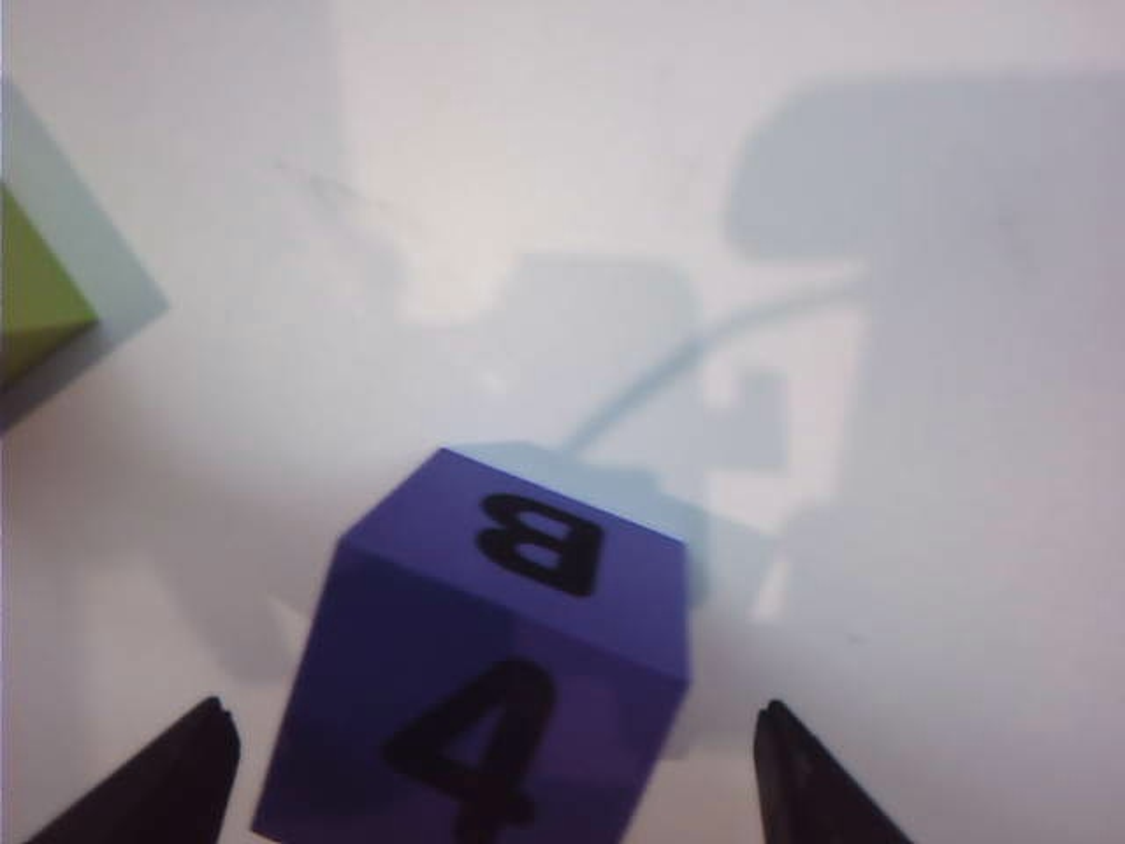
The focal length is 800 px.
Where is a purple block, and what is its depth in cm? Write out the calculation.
Position in the image: (489, 686)
Endpoints: (311, 629), (664, 738)
Size in the image = sqrt((664 - 311)^2 + (738 - 629)^2) = 369 px
True size ≈ 4.9 cm
Depth = focal length * true size / size in the image = 800 * 4.9 / 369 = 10.6 cm
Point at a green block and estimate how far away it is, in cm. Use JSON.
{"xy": [48, 312], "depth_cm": 14.7}
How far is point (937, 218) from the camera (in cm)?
13.3
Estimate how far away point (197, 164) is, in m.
0.149
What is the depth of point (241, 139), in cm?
14.6
